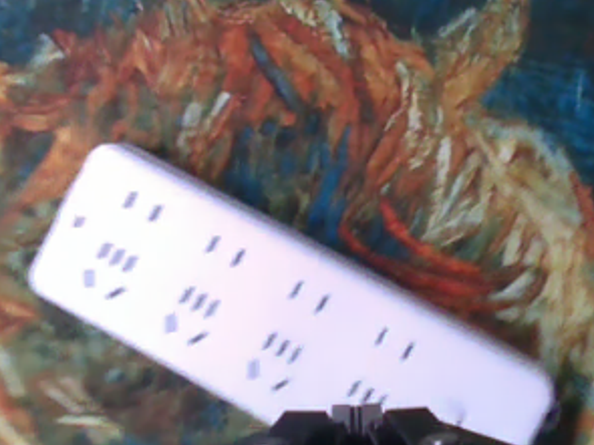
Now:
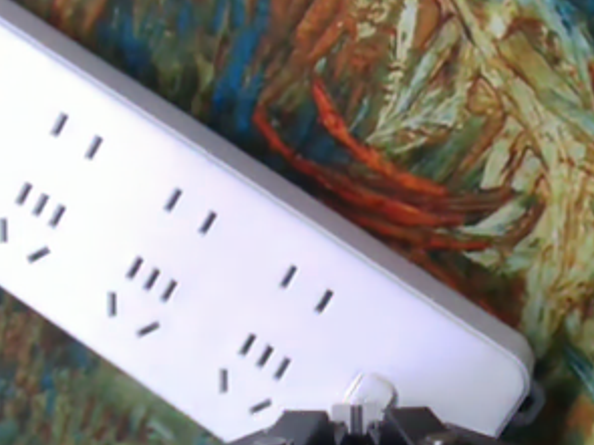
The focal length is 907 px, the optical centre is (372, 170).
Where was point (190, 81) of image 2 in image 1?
[291, 206]
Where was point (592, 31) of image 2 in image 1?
[569, 152]
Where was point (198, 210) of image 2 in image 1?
[315, 295]
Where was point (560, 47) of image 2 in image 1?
[549, 165]
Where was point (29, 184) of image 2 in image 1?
[192, 287]
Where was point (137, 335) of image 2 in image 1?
[273, 390]
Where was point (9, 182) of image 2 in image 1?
[175, 287]
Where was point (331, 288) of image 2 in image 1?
[413, 341]
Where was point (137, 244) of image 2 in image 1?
[272, 323]
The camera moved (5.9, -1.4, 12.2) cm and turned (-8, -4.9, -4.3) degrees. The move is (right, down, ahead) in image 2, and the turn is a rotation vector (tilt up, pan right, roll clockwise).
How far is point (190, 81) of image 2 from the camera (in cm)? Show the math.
Match in image 1: (291, 206)
Lens distortion: small
Corrected for the turn = (291, 206) rotated by (8, 4.9, 4.3) degrees = (371, 76)
Disparity in x = 371 - 190 = 181 px
Pixels from centre = 371 - 372 = -1 px
Depth = (focal length * move right - pixels from centre * move ahead) / disparity = (907 * 5.9 - (-1) * 12.2) / 181 = (5351.3 - (-12.2)) / 181 = 5363.5 / 181 = 29.6 cm
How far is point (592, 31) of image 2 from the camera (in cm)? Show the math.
Match in image 1: (569, 152)
Lens distortion: small
Corrected for the turn = (569, 152) rotated by (8, 4.9, 4.3) degrees = (661, 41)
Disparity in x = 661 - 592 = 69 px
Pixels from centre = 661 - 372 = 289 px
Depth = (focal length * move right - pixels from centre * move ahead) / disparity = (907 * 5.9 - 289 * 12.2) / 69 = (5351.3 - 3525.8) / 69 = 1825.5 / 69 = 26.5 cm
